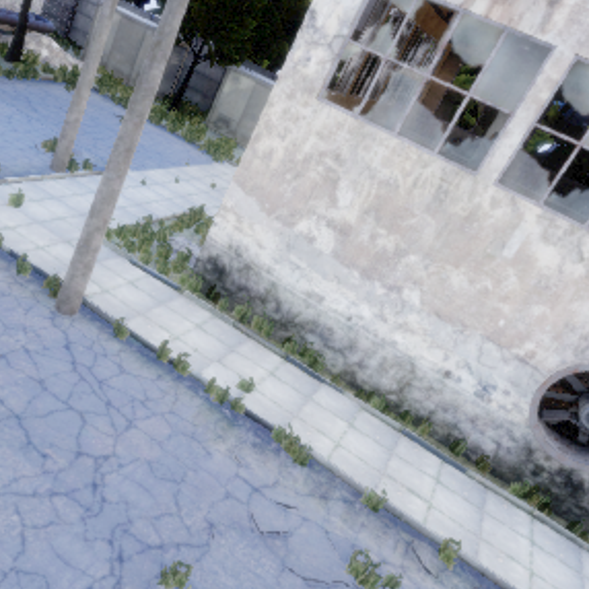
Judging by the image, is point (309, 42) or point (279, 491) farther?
point (309, 42)

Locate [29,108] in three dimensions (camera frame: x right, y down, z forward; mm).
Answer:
(-10366, -7272, 24483)

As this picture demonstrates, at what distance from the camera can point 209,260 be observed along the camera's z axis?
16.5 metres

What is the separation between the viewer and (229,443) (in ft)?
38.2

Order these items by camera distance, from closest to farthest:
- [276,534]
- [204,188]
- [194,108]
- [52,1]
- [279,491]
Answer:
[276,534] → [279,491] → [204,188] → [194,108] → [52,1]

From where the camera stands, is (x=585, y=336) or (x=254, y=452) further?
(x=585, y=336)

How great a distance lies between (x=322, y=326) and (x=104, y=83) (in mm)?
23411

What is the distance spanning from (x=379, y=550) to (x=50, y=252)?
9.53 metres

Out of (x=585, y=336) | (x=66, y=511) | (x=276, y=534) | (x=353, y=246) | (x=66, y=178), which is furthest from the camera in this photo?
(x=66, y=178)

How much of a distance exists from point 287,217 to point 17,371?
24.5 feet

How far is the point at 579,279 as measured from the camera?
14.1 metres

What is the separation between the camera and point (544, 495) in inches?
599

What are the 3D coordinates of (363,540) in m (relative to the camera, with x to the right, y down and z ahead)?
(1.05, 4.08, 11.14)

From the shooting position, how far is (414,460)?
47.2 feet

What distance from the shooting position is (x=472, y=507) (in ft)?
45.3

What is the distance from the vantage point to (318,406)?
14.4 meters

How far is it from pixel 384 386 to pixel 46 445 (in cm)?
861

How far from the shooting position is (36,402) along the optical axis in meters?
10.00

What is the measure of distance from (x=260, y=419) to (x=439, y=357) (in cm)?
469

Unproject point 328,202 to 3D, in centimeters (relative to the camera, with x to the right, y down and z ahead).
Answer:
(64, -203, 1528)

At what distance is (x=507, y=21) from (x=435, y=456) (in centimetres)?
881

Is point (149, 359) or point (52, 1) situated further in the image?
point (52, 1)

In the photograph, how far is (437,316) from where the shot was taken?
49.5 ft
